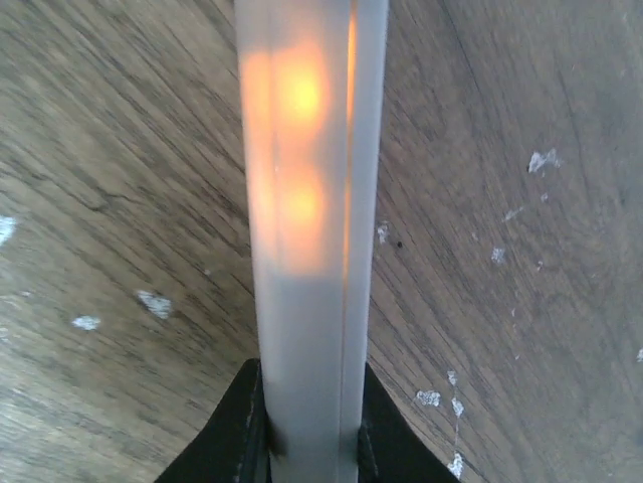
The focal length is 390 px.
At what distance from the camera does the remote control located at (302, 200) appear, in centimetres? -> 5.5 centimetres.
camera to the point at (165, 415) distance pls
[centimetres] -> 11.1 centimetres.
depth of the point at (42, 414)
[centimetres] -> 9.7 centimetres.
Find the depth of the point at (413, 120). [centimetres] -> 13.3 centimetres.
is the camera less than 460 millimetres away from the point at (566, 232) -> Yep.
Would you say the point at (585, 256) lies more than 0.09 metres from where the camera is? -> Yep.
